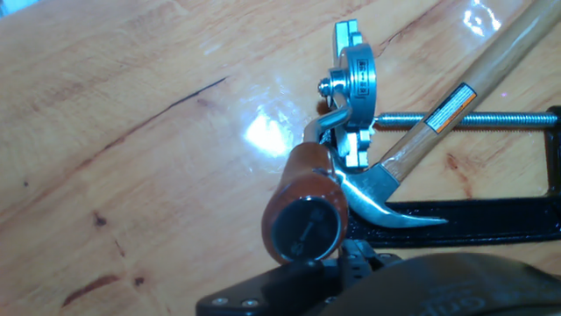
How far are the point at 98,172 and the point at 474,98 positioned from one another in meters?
0.385

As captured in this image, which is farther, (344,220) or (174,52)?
(174,52)

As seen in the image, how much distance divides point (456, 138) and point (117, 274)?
0.378 metres

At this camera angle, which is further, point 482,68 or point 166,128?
point 166,128

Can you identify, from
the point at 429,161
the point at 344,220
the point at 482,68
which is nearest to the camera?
the point at 344,220

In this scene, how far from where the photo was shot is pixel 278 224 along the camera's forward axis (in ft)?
0.625

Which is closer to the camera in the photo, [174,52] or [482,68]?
[482,68]

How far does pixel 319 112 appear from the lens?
0.423m

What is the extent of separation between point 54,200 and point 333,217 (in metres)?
0.347

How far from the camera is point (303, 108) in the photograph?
423mm

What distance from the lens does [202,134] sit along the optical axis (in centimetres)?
42.0

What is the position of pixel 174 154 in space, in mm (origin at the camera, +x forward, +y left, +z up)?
(417, 117, 5)

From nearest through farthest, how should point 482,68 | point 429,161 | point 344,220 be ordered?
point 344,220
point 482,68
point 429,161

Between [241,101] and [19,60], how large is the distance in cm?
24.1

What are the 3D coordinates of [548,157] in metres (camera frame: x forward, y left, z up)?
(0.422, -0.278, 0.002)

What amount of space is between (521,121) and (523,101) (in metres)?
0.032

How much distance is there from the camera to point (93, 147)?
0.417 meters

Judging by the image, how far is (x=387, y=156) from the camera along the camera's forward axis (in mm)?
387

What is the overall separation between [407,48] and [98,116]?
1.105 ft

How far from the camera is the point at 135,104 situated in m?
0.422

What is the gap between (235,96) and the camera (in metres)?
0.424

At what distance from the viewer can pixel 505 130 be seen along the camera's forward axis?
42.3 centimetres

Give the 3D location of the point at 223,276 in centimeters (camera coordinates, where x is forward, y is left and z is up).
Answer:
(40.7, 6.4, -12.0)
